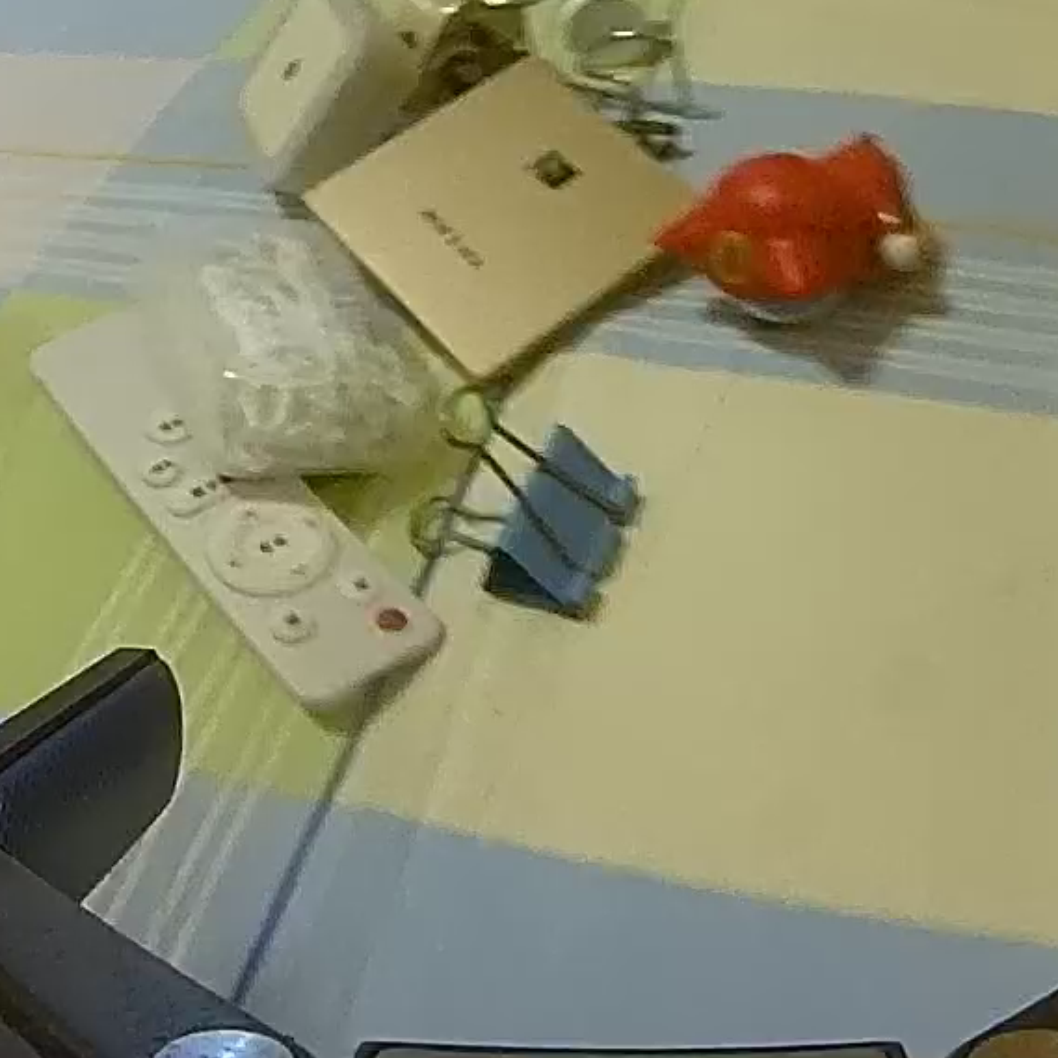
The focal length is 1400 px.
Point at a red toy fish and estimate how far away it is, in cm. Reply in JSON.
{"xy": [793, 227], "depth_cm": 35.4}
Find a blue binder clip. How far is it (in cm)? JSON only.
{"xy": [560, 515], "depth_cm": 32.3}
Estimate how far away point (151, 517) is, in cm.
32.6
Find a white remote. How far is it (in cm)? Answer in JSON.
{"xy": [244, 515], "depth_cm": 32.4}
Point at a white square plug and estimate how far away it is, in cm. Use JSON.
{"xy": [309, 79], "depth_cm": 43.2}
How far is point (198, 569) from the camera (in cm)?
31.4
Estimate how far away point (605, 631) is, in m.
0.31
